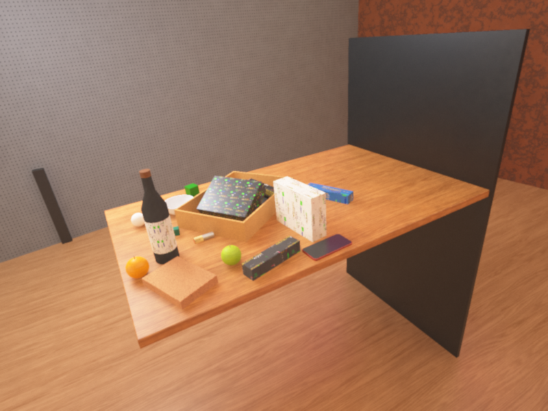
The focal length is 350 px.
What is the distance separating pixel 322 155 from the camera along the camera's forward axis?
1895 mm

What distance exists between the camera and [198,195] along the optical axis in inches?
54.18

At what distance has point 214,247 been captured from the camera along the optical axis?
115.8 cm

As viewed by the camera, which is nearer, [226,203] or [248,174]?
[226,203]

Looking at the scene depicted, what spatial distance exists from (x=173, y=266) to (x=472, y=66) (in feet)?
4.165

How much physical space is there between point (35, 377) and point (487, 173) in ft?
7.975

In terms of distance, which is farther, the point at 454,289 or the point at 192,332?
the point at 192,332

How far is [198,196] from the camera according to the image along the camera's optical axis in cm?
137.7

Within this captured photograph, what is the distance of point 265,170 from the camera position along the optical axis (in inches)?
69.73

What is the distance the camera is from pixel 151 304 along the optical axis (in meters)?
0.932

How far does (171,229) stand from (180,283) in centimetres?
19.4

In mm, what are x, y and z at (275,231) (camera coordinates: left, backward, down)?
(-6, -1216, 92)

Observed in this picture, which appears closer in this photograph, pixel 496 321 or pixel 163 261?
pixel 163 261

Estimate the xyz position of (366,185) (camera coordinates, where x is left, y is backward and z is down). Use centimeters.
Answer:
(-39.8, -150.1, -8.7)

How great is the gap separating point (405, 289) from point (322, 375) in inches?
25.95

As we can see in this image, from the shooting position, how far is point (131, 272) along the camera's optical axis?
100.9cm

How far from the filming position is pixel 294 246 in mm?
1067
